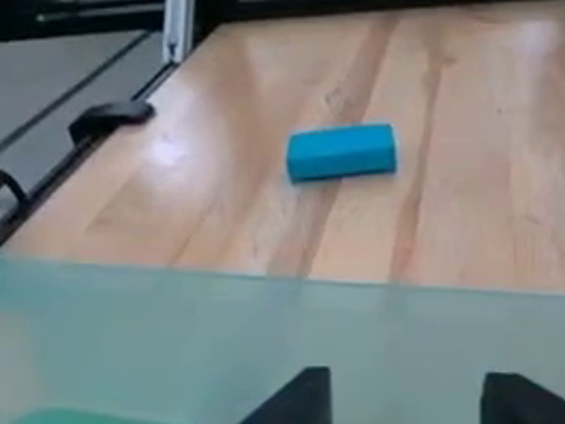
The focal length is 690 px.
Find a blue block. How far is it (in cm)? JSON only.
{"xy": [330, 153], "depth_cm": 39.1}
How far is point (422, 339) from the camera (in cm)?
20.5
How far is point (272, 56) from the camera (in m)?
0.588
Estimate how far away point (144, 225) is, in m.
0.381
